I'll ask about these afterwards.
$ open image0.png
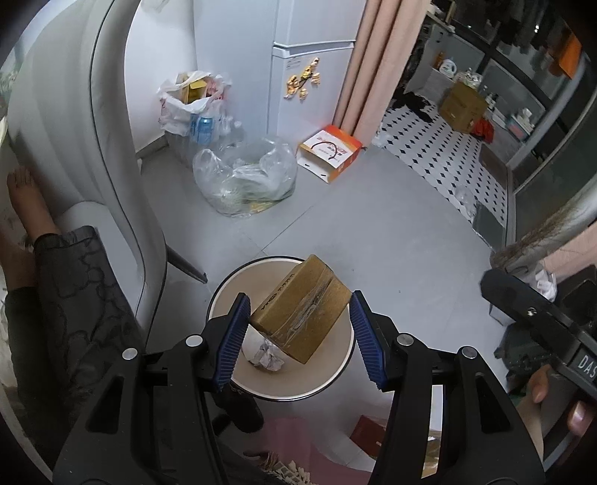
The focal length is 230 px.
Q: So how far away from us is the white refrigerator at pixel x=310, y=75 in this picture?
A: 0.660 metres
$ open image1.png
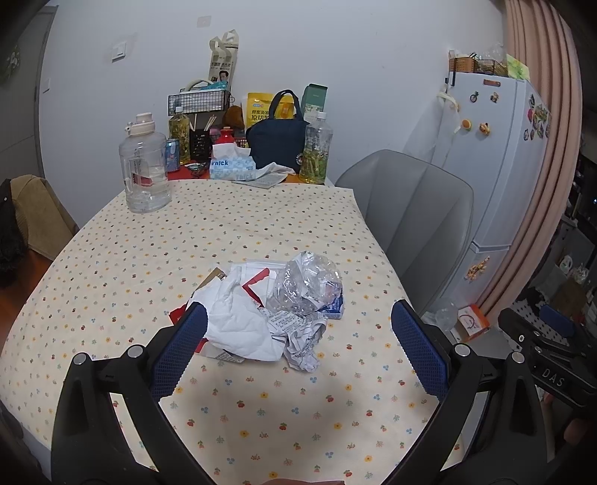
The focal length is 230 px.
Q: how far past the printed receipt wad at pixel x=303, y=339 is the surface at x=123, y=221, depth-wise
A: 0.200 metres
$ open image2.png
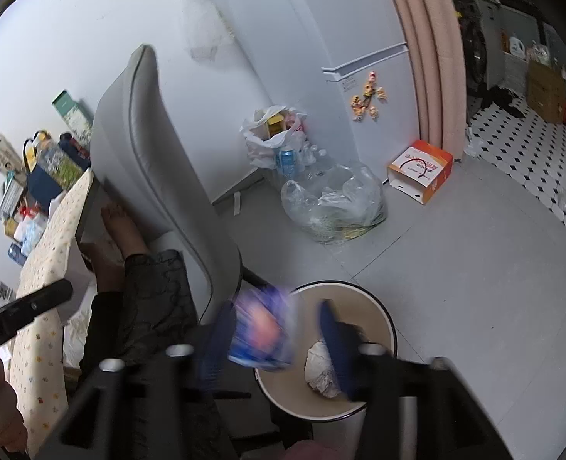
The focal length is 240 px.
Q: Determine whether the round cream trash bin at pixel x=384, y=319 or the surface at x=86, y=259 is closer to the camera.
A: The round cream trash bin at pixel x=384, y=319
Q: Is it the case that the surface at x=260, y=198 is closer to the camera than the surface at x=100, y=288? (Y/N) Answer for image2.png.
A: N
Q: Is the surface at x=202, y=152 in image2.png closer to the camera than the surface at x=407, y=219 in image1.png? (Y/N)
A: N
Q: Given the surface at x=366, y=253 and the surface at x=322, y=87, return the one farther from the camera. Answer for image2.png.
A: The surface at x=366, y=253
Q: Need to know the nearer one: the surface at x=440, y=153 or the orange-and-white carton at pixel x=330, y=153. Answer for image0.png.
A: The orange-and-white carton at pixel x=330, y=153
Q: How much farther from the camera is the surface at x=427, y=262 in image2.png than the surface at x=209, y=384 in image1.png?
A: 0.542 metres
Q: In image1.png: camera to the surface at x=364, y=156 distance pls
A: 1.128 metres
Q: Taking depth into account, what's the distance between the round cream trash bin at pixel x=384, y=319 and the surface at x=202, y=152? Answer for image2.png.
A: 1.090 metres
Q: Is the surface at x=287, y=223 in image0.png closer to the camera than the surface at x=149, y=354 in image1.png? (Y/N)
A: N
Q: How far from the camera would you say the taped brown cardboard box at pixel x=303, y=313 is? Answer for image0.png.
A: 0.103 metres
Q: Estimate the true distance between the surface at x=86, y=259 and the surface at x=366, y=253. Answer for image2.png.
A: 0.974 metres
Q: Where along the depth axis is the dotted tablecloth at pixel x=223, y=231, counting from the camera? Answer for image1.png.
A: 0.421 metres
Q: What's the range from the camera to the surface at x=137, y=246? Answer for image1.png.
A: 0.349 metres
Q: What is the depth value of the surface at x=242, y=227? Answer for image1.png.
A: 0.449 metres
